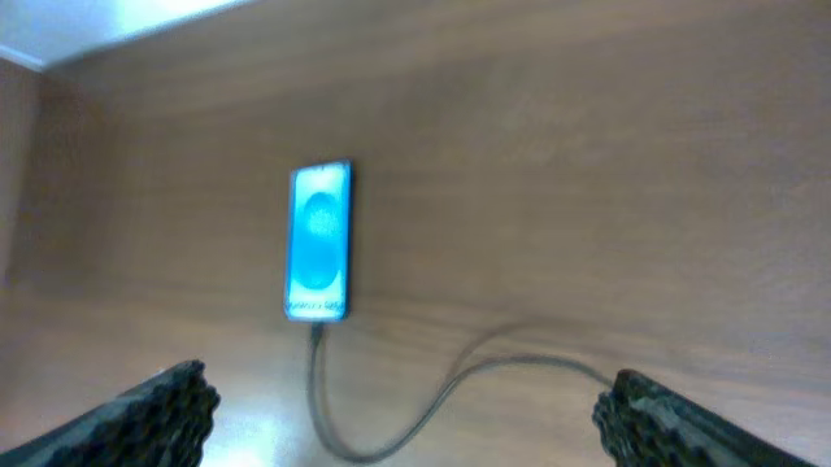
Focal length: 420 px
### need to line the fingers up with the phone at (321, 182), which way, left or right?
Left.

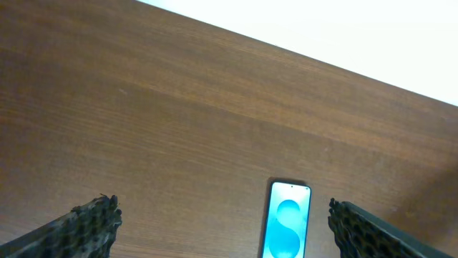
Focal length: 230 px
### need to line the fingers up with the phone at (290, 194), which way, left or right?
Right.

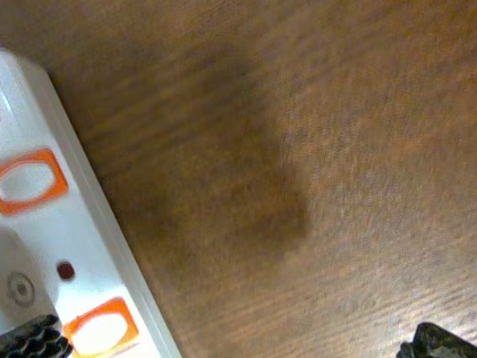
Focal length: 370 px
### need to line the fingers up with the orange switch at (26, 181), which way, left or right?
Left.

